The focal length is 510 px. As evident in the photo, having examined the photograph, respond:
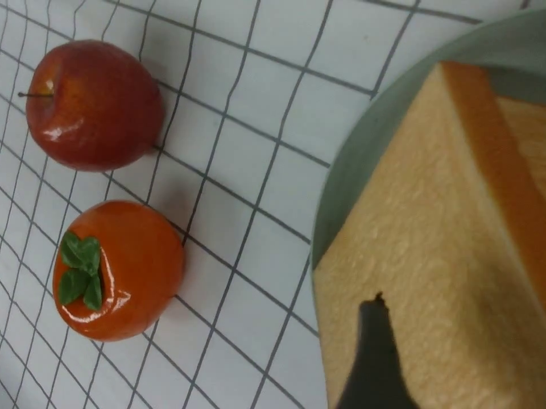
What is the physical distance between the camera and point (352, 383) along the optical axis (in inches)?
3.22

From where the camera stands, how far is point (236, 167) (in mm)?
319

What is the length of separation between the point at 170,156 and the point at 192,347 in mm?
131

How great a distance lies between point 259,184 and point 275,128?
34 mm

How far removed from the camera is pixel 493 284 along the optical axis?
0.399ft

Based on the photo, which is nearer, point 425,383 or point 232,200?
point 425,383

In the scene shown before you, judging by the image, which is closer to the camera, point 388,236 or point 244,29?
point 388,236

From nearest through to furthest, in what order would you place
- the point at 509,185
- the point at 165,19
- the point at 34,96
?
the point at 509,185 < the point at 34,96 < the point at 165,19

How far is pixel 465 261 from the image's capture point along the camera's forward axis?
13.4cm

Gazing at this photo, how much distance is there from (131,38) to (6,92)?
0.735 feet

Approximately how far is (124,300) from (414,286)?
0.657ft

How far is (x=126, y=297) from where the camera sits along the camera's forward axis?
12.02 inches

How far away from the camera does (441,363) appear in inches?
5.44

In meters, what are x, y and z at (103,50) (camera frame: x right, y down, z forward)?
(-0.107, -0.098, 0.332)

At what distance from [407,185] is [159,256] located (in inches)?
7.37

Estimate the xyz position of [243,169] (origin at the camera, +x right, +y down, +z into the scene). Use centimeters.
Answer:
(-1.8, -2.1, 31.5)

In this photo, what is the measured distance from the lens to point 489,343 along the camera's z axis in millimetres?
121

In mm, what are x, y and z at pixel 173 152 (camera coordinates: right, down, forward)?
(-69, -36, 360)

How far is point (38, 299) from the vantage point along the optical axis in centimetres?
47.9

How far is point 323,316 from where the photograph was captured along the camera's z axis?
22.5 cm

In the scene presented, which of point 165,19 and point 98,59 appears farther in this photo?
point 165,19

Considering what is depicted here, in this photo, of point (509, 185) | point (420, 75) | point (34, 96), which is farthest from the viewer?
point (34, 96)
